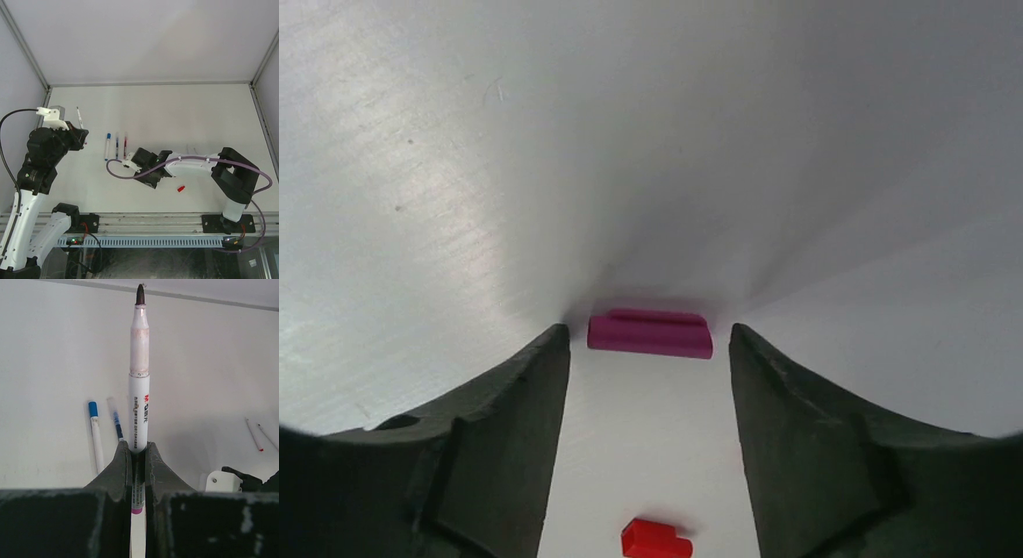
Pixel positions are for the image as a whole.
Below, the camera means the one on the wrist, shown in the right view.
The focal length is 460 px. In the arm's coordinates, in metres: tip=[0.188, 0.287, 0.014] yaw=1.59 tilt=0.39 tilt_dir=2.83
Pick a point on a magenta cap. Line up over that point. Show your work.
Magenta cap: at (650, 334)
Spot straight below the gripper: (649, 330)
Error right in the picture ≈ 0.001 m
Error up in the picture ≈ 0.000 m
Picture right, in the arm's axes = (cos(yaw), sin(yaw)) = (cos(1.59), sin(1.59)) = (-0.019, 1.000)
Picture up, in the arm's axes = (-sin(yaw), cos(yaw)) = (-1.000, -0.019)
Move = error right * picture right + error up * picture up = 0.001 * (-0.019, 1.000) + 0.000 * (-1.000, -0.019) = (0.000, 0.001) m
Goal = tip + move = (0.188, 0.287) + (0.000, 0.001) = (0.188, 0.288) m
Distance to move = sqrt(0.000^2 + 0.001^2) = 0.001 m
Lined up before the move (within 0.02 m)? 0.001 < 0.02, so yes
